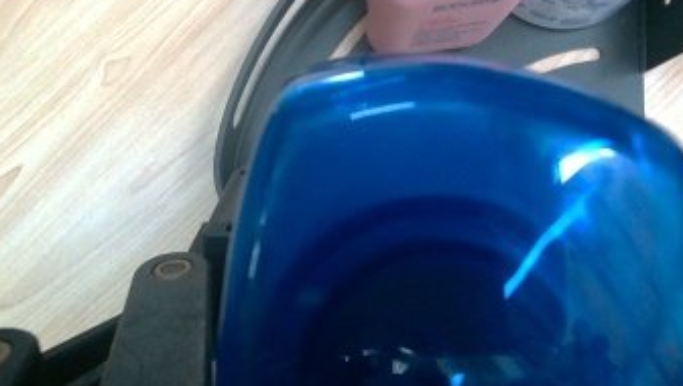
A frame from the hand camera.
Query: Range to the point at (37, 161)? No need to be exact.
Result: 23 centimeters.
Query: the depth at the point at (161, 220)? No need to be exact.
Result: 23 centimeters.
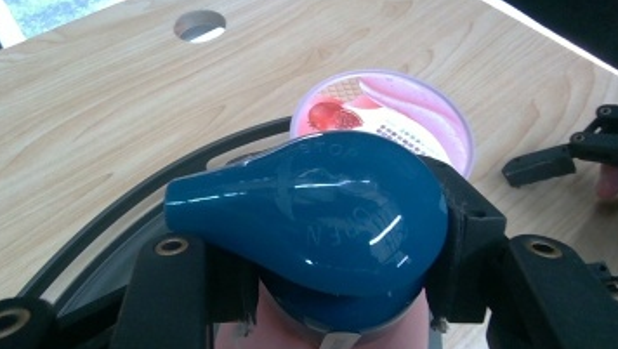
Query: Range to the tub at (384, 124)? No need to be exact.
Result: 20 centimeters.
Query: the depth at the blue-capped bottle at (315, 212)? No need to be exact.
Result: 7 centimeters.
